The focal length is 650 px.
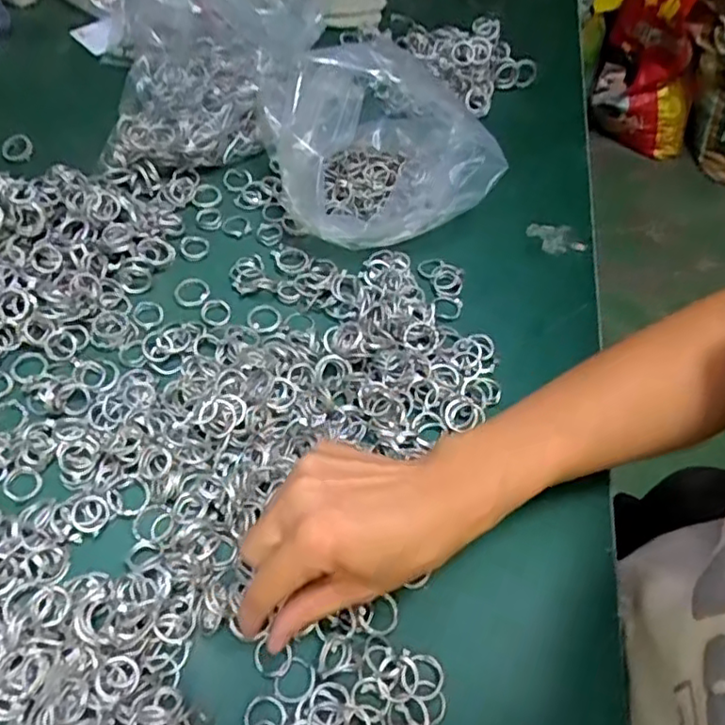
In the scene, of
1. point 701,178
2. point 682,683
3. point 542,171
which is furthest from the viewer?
point 701,178

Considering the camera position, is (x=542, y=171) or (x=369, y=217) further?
(x=542, y=171)

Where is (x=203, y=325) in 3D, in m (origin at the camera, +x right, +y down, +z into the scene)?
(-0.108, -0.025, 0.444)

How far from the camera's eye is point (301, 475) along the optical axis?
30.0cm

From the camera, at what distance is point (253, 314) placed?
1.486 ft

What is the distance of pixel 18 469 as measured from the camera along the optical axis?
0.379 m

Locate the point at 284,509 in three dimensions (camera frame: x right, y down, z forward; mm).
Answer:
(-35, 67, 296)

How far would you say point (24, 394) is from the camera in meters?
0.407

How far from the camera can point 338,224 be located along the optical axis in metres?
0.478

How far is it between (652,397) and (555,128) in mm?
314

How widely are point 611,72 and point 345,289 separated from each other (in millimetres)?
1567

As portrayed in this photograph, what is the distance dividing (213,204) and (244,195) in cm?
2.6

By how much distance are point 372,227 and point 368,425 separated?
16.2cm

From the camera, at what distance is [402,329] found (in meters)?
0.439

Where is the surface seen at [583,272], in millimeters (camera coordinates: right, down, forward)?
(166, -68, 491)

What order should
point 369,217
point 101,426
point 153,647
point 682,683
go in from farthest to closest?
point 369,217 > point 101,426 > point 153,647 > point 682,683

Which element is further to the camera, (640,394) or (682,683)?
(640,394)

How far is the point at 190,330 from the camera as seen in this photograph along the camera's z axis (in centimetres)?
43.9

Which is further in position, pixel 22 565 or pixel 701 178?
pixel 701 178

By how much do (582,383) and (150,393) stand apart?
25.7cm

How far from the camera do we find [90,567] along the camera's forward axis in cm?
35.3

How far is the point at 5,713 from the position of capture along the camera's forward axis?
1.002 feet

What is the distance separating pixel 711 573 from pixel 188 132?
1.494ft
